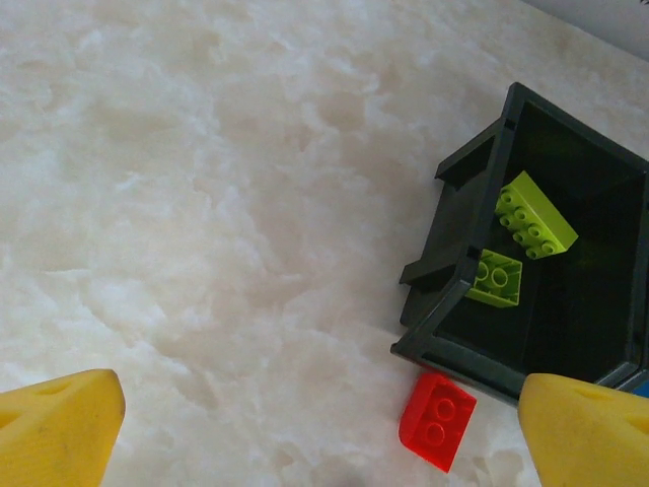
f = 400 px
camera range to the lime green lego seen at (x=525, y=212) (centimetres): 28.8
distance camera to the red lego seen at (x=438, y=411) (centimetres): 24.5
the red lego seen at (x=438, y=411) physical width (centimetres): 3.7
